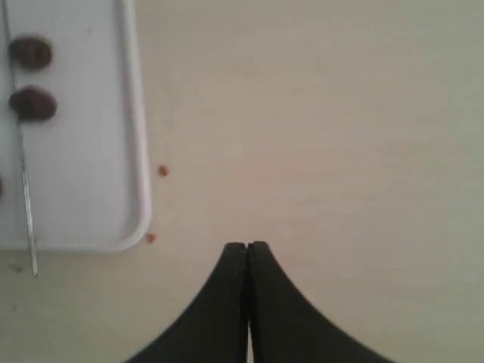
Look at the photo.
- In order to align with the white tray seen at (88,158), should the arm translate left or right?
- Confirmed: left.
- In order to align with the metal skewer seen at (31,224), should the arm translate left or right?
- Confirmed: left.
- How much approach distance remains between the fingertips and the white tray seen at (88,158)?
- About 0.167 metres, forward only.
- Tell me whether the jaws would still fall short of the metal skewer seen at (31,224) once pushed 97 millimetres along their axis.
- yes
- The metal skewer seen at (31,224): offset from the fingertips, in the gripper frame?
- You'd move 0.162 metres left, 0.070 metres down and 0.158 metres forward.
